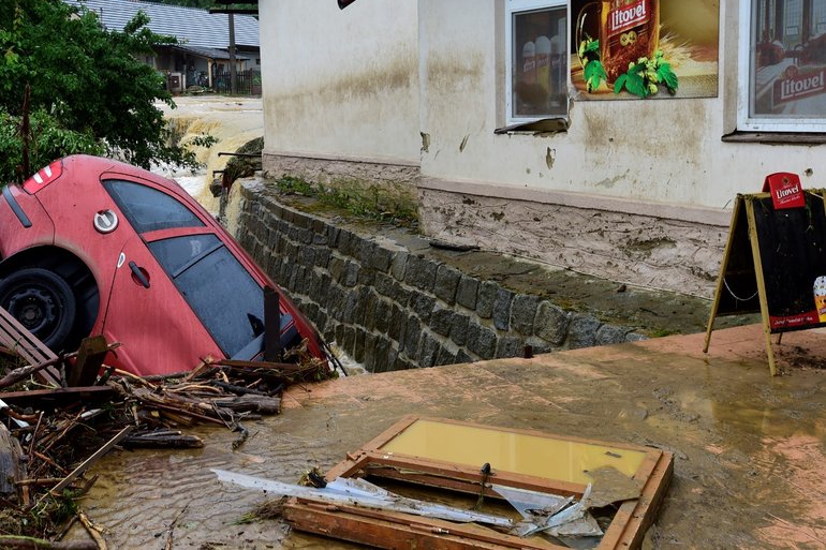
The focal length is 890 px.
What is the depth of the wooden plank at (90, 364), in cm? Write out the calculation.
Endpoints: (99, 336), (77, 386)
Physical size: about 27.3 cm
Size in pixels = sqrt((99 - 77)^2 + (386 - 336)^2) = 55 px
Distance = focal length * physical size / size in pixels = 890 * 27.3 / 55 = 441.8 cm
